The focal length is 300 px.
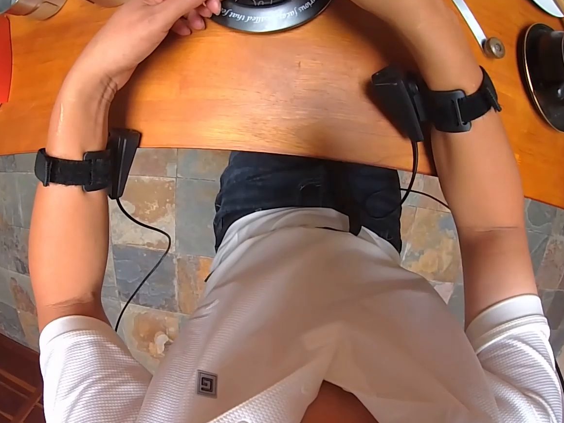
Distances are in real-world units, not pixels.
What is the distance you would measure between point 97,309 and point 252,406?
0.191 m

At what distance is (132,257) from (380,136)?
3.927 feet

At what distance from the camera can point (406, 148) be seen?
28.0 centimetres

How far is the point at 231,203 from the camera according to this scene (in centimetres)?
50.5

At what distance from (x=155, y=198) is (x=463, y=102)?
110.9 cm

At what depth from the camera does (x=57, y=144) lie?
0.181 m

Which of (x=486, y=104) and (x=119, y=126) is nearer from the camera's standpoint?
(x=486, y=104)

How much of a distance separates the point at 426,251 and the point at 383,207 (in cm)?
78.7

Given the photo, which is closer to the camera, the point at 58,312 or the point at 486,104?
the point at 486,104

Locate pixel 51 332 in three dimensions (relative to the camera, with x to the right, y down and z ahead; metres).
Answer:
(-0.199, 0.103, 0.185)

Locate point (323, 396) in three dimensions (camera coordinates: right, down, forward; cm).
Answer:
(3.2, 12.6, 17.6)

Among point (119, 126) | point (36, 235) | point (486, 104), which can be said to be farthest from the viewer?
point (119, 126)

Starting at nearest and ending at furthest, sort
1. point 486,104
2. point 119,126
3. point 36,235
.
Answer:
point 486,104 < point 36,235 < point 119,126

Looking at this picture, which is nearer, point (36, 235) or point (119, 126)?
point (36, 235)

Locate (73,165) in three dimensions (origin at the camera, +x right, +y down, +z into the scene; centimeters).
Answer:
(-16.4, -4.0, 19.2)

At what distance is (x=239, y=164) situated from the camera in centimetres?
52.3

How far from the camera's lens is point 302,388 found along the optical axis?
0.170m

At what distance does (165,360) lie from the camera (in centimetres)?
22.0

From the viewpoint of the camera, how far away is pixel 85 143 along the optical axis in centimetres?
19.8

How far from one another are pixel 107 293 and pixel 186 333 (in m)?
1.251

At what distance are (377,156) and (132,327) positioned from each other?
1.427 meters

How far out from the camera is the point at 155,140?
28.3 cm

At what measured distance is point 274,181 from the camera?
477mm
